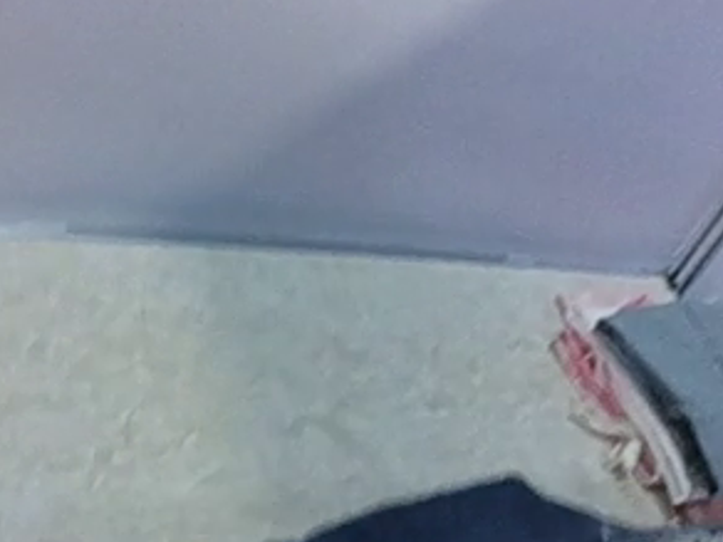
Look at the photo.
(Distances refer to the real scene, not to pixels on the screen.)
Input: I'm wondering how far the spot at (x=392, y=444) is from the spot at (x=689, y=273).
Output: I'd say 60.8 centimetres.
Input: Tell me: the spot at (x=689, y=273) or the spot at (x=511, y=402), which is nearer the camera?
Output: That's the spot at (x=511, y=402).
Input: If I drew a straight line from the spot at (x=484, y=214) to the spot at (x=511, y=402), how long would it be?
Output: roughly 22.2 centimetres
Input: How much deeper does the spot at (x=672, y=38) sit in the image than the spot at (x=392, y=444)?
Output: Roughly 14.5 centimetres.
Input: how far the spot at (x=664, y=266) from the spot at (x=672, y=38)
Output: It's about 36.5 centimetres.
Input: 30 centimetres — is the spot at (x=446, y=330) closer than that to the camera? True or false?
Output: false
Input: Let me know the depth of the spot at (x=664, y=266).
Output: Approximately 107.1 centimetres.
